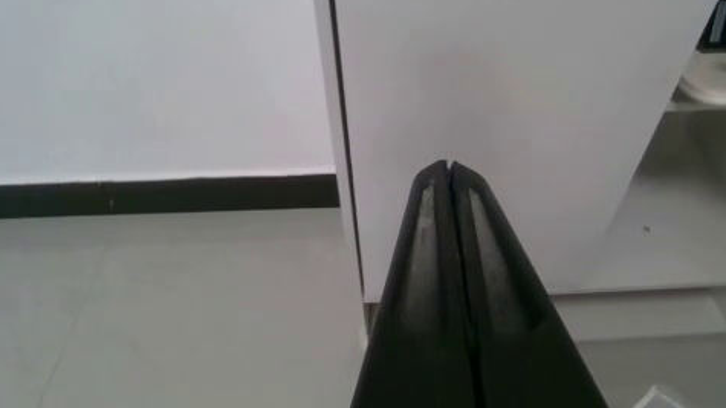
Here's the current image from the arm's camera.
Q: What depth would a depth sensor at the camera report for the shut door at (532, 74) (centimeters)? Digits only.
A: 25.6
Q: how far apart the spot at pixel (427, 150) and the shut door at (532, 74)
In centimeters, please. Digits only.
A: 7.5
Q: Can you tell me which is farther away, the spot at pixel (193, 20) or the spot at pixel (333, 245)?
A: spot at pixel (333, 245)
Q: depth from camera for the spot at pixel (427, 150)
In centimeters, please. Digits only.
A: 29.5
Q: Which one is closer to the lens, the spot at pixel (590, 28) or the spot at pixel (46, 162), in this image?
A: spot at pixel (590, 28)
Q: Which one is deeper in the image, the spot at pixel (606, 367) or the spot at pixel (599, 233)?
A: spot at pixel (606, 367)
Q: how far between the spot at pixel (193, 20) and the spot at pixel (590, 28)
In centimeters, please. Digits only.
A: 36.3
